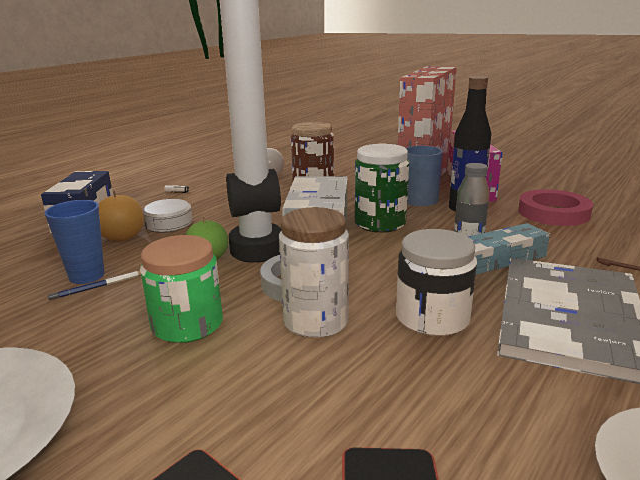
**Of the pencil at pixel x=93, y=285 and the jar at pixel x=314, y=271, is the latter farther from the camera?**
No.

**From where this photo was taken, how far away is the bottle at pixel x=471, y=136?**
36.1 inches.

**whether pixel x=47, y=233 is farther from the viewer than pixel x=186, y=152**
No.

**how far away is pixel x=55, y=321 from the camera in this shot**
26.2 inches.

